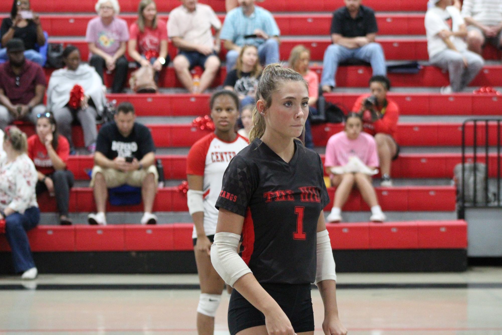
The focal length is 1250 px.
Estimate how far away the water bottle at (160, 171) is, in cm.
1317.2
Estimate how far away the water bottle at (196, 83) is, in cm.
1585.2
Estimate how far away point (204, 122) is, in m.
13.719
